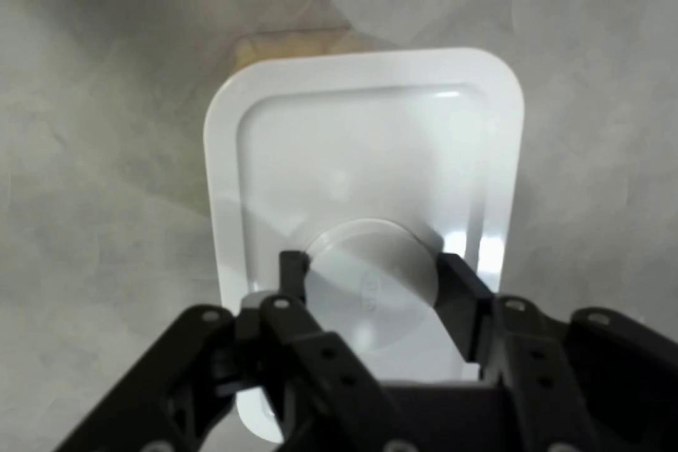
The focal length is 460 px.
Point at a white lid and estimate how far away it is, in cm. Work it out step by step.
Location: (362, 142)
Edges: (211, 215), (510, 215)
Span in the image = 510 − 211 = 299 px
Actual span ≈ 11.8 cm
Depth = focal length × actual span ÷ span in the image = 460 × 11.8 ÷ 299 = 18.2 cm
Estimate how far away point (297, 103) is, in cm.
16.7
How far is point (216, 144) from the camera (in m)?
0.17
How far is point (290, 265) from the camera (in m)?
0.15
